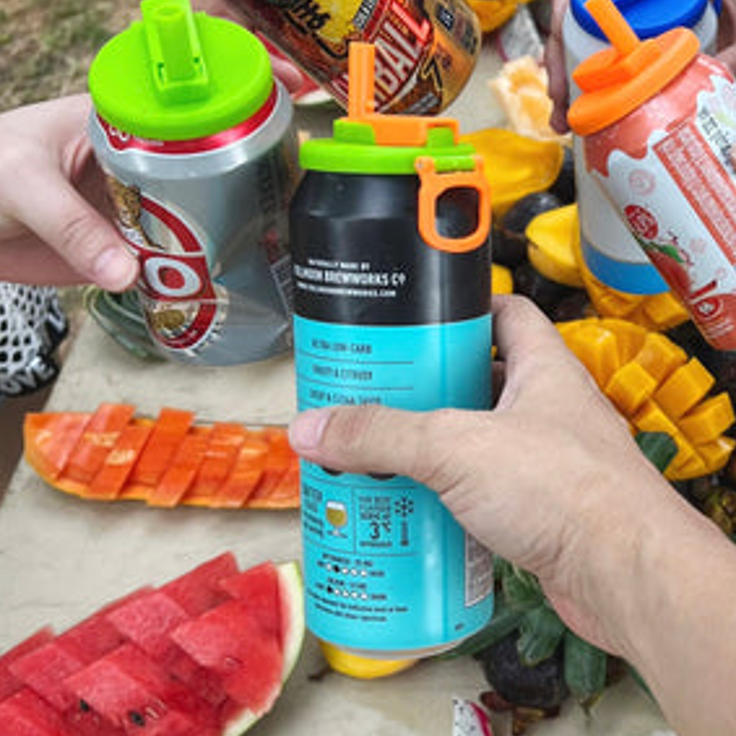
Distance of the beer can seen at (391, 354) from camera < 0.43 m?
Answer: no
How far into the scene is the spot at (211, 318), counting from the camera?
Answer: 0.794 m
i need the depth for the red soda can seen at (698, 188)
Answer: 0.765 m
What is the distance between the camera and the spot at (152, 485)?
Answer: 0.983 m
Range to the spot at (248, 615)?
Answer: 0.903 m
Give me the depth of the spot at (373, 568).
Answer: 0.743 m
